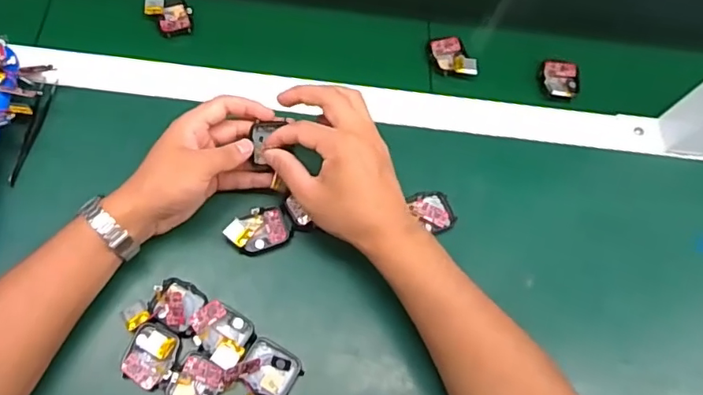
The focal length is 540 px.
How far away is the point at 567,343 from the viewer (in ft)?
1.603

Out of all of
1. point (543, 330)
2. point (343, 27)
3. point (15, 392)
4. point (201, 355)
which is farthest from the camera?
point (343, 27)

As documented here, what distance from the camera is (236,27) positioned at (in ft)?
1.869

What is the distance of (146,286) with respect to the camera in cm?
43.2

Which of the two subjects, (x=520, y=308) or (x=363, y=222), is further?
(x=520, y=308)

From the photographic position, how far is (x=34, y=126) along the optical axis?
1.516ft

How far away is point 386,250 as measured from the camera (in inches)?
16.22

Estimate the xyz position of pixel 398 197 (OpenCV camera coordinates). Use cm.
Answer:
(3.3, 0.0, 42.3)

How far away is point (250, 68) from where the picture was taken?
1.903 feet

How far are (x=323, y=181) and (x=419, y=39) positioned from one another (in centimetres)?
25.0

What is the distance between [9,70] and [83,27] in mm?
101

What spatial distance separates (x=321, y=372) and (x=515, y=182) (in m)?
0.250

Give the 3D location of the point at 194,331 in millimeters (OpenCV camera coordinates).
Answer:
(-123, 105, 409)

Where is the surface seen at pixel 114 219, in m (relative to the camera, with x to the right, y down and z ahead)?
(-0.181, 0.017, 0.391)

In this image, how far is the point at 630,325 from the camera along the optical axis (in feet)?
1.617

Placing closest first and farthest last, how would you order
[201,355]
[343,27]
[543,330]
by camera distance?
[201,355], [543,330], [343,27]

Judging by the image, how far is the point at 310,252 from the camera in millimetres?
472

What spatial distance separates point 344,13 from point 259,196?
0.251 meters

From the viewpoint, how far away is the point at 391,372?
44.4 centimetres

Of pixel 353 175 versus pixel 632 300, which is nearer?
pixel 353 175

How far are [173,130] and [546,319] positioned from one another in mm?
349

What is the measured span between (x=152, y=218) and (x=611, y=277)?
0.388 m

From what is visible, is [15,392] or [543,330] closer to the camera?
[15,392]
